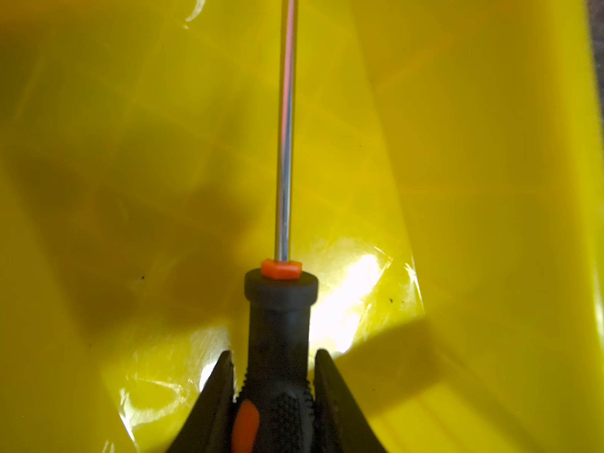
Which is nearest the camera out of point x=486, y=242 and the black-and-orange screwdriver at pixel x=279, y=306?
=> the black-and-orange screwdriver at pixel x=279, y=306
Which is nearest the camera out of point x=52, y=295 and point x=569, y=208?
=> point x=569, y=208
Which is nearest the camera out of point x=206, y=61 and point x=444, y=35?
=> point x=444, y=35
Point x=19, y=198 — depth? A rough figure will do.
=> about 9 cm
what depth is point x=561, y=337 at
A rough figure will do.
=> about 9 cm
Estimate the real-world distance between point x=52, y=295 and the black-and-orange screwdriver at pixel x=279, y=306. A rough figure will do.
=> about 10 cm
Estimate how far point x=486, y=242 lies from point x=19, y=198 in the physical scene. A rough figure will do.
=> about 18 cm
